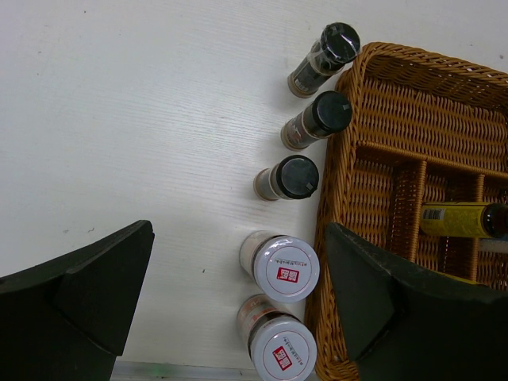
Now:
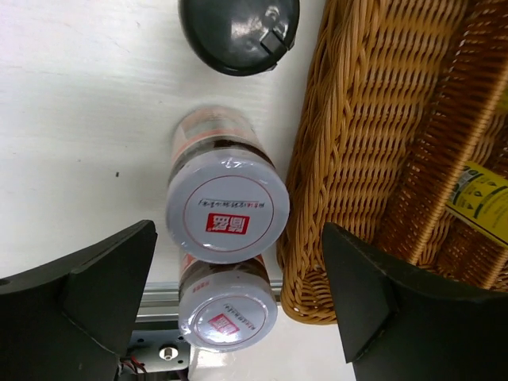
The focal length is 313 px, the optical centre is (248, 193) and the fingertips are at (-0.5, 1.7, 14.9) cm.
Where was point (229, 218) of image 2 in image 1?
[289, 271]
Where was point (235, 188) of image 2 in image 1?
[291, 253]
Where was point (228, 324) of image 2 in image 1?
[285, 357]
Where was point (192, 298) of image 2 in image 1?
[264, 332]
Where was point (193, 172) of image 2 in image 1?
[269, 248]
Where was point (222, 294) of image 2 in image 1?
[283, 328]
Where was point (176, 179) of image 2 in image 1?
[259, 254]
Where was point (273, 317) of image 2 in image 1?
[314, 354]
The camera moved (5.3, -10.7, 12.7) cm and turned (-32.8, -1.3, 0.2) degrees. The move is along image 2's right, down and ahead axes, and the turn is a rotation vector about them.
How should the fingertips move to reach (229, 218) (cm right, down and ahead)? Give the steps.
Same point in image 1: (289, 271)
Lens distortion: small
Without the rotation = (289, 271) rotated by (32.8, 1.3, -0.2) degrees = (298, 86)
Disparity in y = 86 - 218 = -132 px
Pixels from centre = 86 - 193 = -107 px
Depth = (focal length × move down - pixels from centre × move ahead) / disparity = (313 × (-10.7) - (-107) × 12.7) / (-132) = (-3349.1 - (-1358.9)) / (-132) = -1990.2 / (-132) = 15.1 cm
Right of the camera = (x - centre x) × depth / focal length = (229 - 248) × 15.1 / 313 = -0.9 cm
Down from the camera = (y - centre y) × depth / focal length = (218 - 193) × 15.1 / 313 = 1.2 cm
Offset = (right, down, depth) - fingertips = (-0.9, 1.2, 15.1) - (-0.5, 1.7, 14.9) = (-0.4, -0.5, 0.2) cm
If I closed now, would that point be between the fingertips? yes
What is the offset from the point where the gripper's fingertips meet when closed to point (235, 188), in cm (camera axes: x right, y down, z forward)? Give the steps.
Same point in image 1: (291, 253)
Lens distortion: small
Without the rotation = (291, 253) rotated by (32.8, 1.3, -0.2) degrees = (301, 67)
Disparity in y = 67 - 188 = -121 px
Pixels from centre = 67 - 193 = -126 px
Depth = (focal length × move down - pixels from centre × move ahead) / disparity = (313 × (-10.7) - (-126) × 12.7) / (-121) = (-3349.1 - (-1600.2)) / (-121) = -1748.9 / (-121) = 14.5 cm
Right of the camera = (x - centre x) × depth / focal length = (235 - 248) × 14.5 / 313 = -0.6 cm
Down from the camera = (y - centre y) × depth / focal length = (188 - 193) × 14.5 / 313 = -0.2 cm
Offset = (right, down, depth) - fingertips = (-0.6, -0.2, 14.5) - (-0.5, 1.7, 14.9) = (-0.1, -1.9, -0.4) cm
If I closed now, would that point be between the fingertips? maybe
